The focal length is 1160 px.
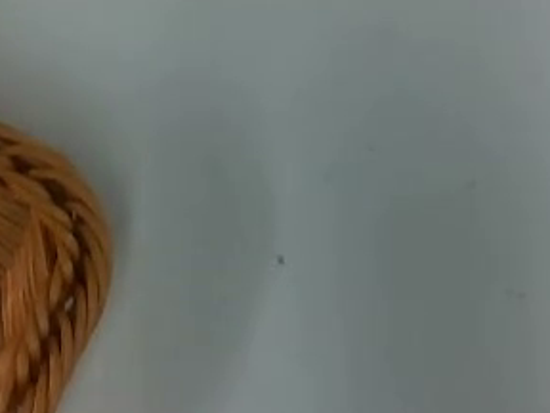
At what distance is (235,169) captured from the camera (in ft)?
1.181

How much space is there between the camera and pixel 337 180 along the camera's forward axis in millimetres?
358

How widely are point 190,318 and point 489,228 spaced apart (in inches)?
3.73

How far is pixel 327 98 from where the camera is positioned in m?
0.364

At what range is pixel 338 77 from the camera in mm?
365

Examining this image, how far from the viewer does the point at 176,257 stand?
13.94 inches

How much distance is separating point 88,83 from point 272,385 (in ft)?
0.366

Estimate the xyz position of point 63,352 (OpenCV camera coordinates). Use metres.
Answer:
(-0.054, 0.037, 0.295)

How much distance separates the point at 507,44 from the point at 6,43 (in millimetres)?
158

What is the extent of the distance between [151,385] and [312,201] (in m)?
0.074

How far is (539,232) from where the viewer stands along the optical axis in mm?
352

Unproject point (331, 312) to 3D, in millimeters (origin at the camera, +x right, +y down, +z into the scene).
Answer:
(17, 32, 348)

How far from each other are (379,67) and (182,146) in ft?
0.218

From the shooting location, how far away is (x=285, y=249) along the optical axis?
354mm

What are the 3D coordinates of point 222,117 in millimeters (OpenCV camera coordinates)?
(-16, -28, 364)

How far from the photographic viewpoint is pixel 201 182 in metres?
0.359

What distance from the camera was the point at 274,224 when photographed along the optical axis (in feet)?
1.166

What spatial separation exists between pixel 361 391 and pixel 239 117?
9.3 cm
